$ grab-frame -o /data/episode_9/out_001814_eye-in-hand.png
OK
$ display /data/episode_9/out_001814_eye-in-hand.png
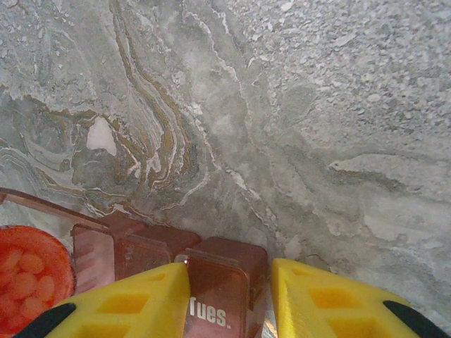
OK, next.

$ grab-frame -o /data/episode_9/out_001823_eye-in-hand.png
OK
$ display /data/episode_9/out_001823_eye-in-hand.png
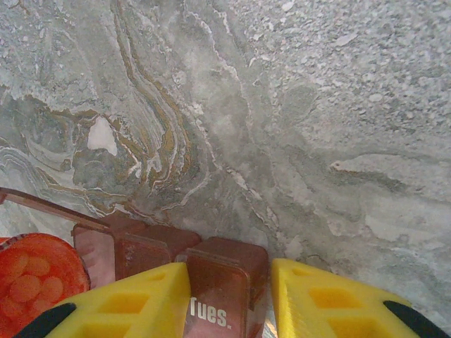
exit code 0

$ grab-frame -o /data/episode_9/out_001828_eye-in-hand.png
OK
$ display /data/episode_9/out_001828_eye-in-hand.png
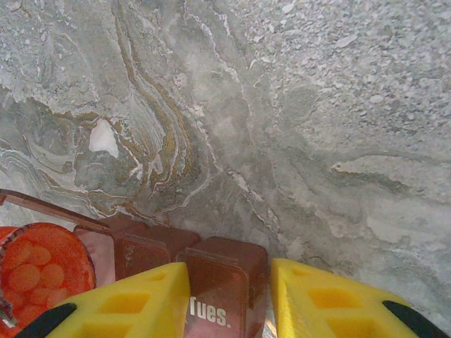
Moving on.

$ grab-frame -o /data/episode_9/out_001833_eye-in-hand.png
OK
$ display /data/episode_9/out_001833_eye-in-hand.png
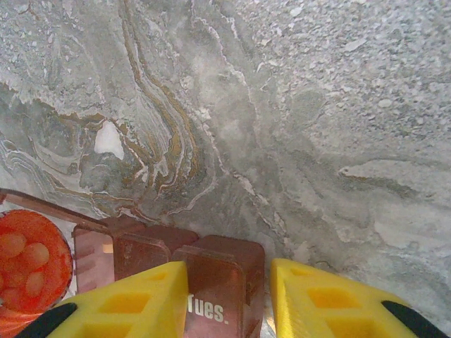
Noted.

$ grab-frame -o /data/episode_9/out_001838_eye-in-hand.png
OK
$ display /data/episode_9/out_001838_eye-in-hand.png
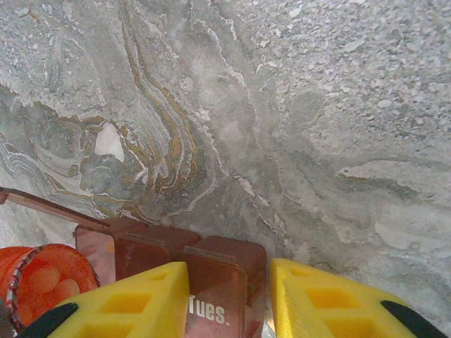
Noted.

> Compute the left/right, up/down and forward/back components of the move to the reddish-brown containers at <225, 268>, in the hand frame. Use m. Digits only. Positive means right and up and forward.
[-0.001, 0.006, -0.003]
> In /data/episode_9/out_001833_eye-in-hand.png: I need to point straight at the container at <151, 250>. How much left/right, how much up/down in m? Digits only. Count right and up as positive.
[-0.029, 0.001]
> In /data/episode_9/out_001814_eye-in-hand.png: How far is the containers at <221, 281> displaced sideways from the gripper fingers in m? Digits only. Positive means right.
-0.003
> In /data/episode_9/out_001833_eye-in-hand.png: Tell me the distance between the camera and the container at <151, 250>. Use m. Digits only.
0.103
